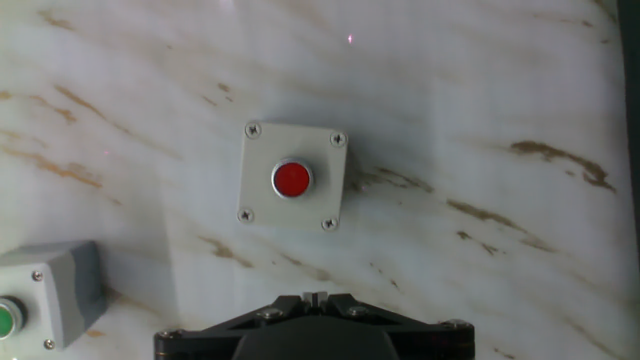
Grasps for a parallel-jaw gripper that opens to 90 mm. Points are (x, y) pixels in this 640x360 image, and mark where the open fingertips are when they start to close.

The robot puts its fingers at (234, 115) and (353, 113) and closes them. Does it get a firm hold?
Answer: No

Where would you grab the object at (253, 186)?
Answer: [[233, 168], [353, 180]]

